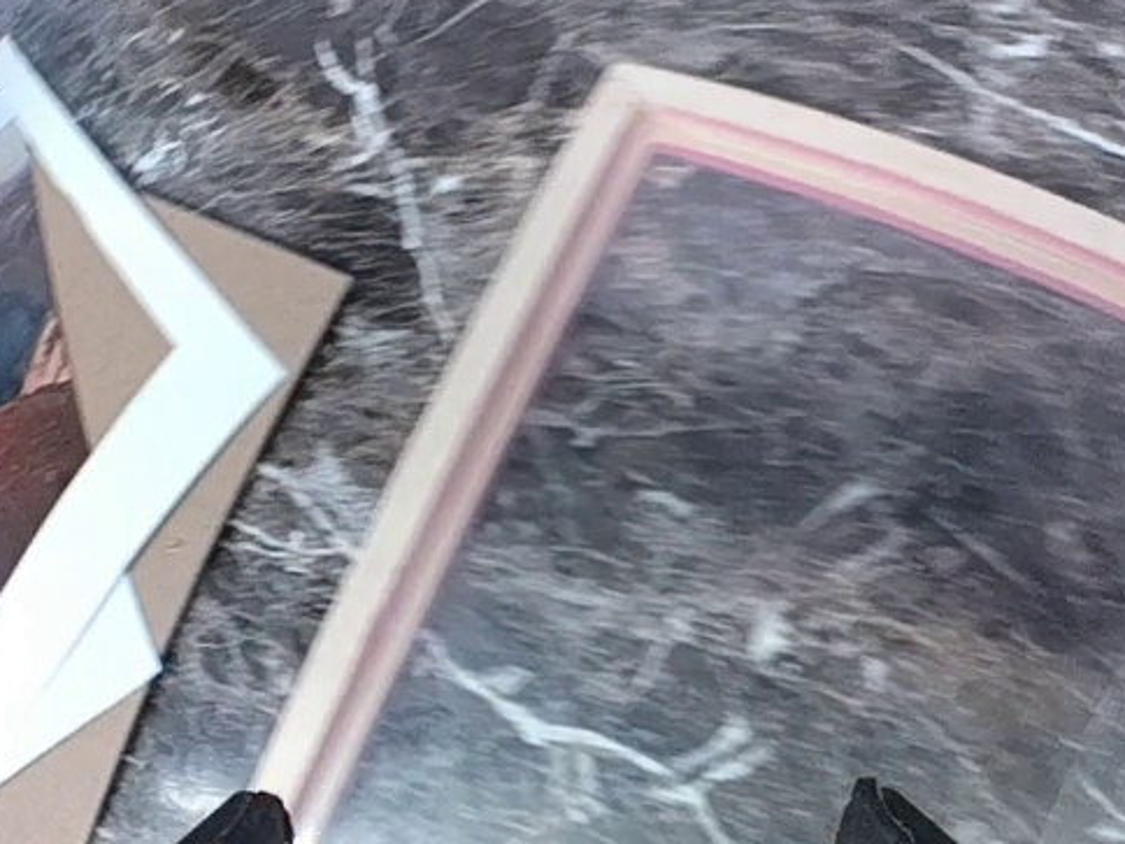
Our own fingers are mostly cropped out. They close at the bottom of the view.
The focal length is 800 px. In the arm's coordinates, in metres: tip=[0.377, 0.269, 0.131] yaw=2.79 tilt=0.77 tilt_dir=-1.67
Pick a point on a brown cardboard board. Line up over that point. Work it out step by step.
Brown cardboard board: pixel (19, 840)
Going straight down, the gripper lands at: (666, 749)
Offset right in the picture ≈ -0.256 m
Offset up in the picture ≈ -0.064 m
Picture right, in the arm's axes = (cos(yaw), sin(yaw)) = (cos(2.79), sin(2.79)) = (-0.939, 0.344)
Picture up, in the arm's axes = (-sin(yaw), cos(yaw)) = (-0.344, -0.939)
Move = offset right × picture right + offset up × picture up = -0.256 × (-0.939, 0.344) + (-0.064) × (-0.344, -0.939) = (0.262, -0.028) m
Goal = tip + move = (0.377, 0.269) + (0.262, -0.028) = (0.639, 0.241) m
Distance to move = √(0.262² + (-0.028)²) = 0.263 m
Lined up before moving (within 0.02 m)? 0.263 ≥ 0.02, so no
